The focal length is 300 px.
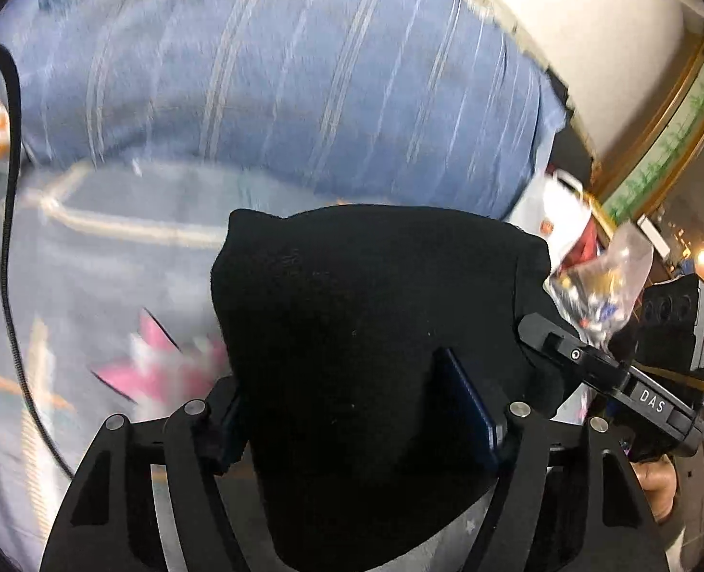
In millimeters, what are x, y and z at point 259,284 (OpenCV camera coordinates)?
(-31, 0, 97)

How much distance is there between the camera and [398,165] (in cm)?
44.8

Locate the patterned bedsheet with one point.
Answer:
(95, 262)

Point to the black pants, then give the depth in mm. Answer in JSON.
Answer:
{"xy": [374, 349], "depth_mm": 111}

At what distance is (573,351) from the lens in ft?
0.429

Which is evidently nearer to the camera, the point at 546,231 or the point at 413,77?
the point at 413,77

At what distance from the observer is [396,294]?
4.97 inches

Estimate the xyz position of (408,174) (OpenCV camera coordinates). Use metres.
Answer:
(0.095, -0.188, 0.468)

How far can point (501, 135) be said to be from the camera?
0.508 metres

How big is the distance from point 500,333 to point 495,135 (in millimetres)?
529

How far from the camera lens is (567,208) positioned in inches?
20.67

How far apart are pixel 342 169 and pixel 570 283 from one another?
0.650 m

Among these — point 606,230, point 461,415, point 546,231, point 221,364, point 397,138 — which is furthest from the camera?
point 606,230

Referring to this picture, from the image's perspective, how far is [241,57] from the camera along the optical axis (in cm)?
24.9

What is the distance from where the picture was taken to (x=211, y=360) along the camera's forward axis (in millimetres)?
183

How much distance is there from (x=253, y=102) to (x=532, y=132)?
0.632 m

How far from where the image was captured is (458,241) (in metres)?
0.158

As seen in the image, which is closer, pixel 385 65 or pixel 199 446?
pixel 199 446

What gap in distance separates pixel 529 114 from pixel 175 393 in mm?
787
